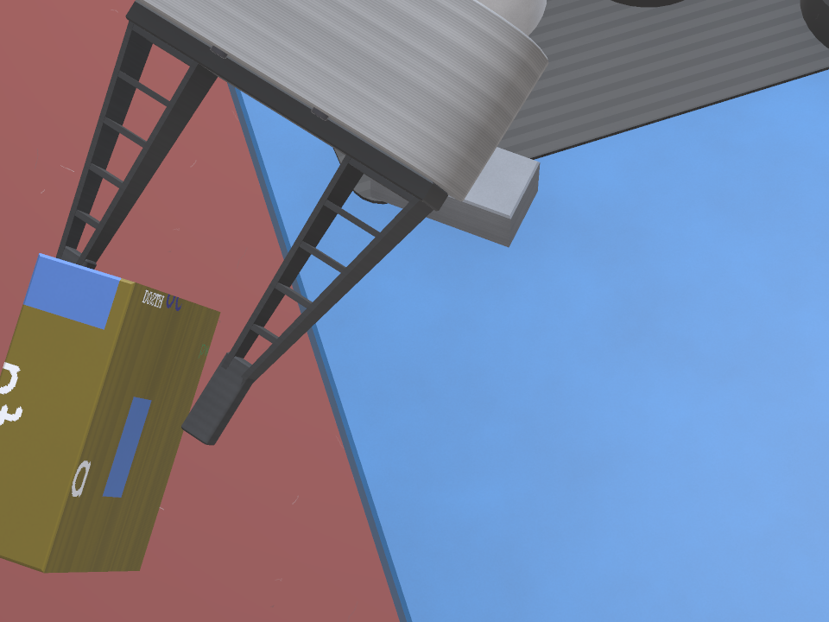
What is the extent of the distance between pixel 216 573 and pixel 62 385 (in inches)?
41.06

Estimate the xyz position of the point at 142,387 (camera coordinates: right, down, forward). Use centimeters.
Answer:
(-7.5, 2.1, 61.7)

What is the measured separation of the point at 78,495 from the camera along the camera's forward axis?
594mm

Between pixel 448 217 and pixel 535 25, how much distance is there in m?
0.129

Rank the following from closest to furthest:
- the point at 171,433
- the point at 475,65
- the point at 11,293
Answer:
1. the point at 475,65
2. the point at 171,433
3. the point at 11,293

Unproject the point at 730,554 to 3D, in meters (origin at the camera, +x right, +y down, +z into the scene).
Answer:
(0.137, 0.105, 0.963)

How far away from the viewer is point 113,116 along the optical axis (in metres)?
0.634

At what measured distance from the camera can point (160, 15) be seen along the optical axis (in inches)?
24.61

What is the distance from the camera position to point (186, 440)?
1.676 metres

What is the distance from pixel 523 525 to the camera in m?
0.970

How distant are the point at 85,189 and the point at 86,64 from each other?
4.142ft

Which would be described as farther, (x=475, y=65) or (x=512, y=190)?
(x=512, y=190)

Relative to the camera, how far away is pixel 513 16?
3.573 feet

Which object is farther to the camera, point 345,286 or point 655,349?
point 655,349

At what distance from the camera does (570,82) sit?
3.603 ft

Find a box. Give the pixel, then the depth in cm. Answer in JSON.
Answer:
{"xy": [93, 415], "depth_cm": 58.8}

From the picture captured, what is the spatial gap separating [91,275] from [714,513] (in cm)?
45.1

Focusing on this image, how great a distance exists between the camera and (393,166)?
605 mm
